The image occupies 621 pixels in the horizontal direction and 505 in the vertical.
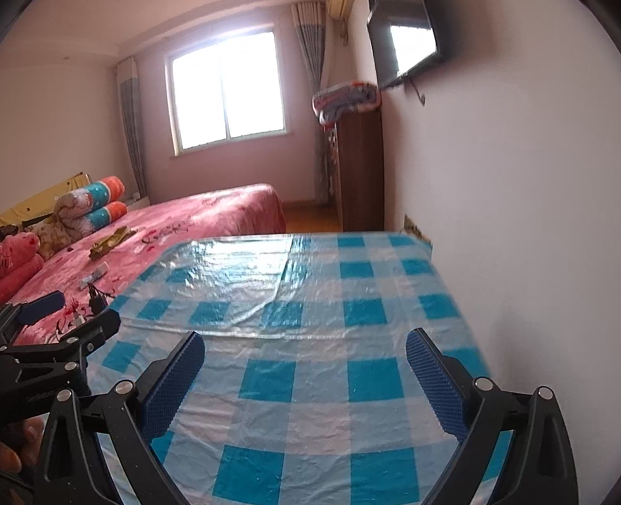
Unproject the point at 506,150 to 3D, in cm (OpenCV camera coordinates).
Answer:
(43.9, -23.4, 40.3)

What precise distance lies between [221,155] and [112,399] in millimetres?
2979

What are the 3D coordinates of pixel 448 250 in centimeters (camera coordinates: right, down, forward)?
(49.0, -1.1, 80.3)

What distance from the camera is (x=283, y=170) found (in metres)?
2.684

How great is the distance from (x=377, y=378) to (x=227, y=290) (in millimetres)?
275

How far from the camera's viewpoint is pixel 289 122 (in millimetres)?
2454

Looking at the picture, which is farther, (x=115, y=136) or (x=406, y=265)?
(x=115, y=136)

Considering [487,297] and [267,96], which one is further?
[267,96]

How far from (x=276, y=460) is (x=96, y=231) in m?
2.244

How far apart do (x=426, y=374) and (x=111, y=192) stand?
2.516m

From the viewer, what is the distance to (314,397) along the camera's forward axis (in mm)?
219

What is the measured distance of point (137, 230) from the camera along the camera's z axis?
1190 millimetres

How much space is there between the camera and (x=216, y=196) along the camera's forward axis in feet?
5.526

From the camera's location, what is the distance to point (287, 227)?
2.262 m

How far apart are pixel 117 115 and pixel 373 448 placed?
12.453ft

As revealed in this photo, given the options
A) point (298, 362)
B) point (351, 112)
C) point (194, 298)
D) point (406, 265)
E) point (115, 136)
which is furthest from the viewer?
point (115, 136)

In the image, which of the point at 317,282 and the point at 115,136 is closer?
the point at 317,282

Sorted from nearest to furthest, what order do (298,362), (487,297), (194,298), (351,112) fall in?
(298,362) < (194,298) < (487,297) < (351,112)

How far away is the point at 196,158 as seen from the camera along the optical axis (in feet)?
8.606

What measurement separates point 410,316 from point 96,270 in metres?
1.091

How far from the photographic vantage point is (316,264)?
0.455m

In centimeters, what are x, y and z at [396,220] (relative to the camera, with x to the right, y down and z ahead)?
(51.9, -19.3, 146.2)

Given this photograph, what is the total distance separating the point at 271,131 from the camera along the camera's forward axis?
2.536 metres
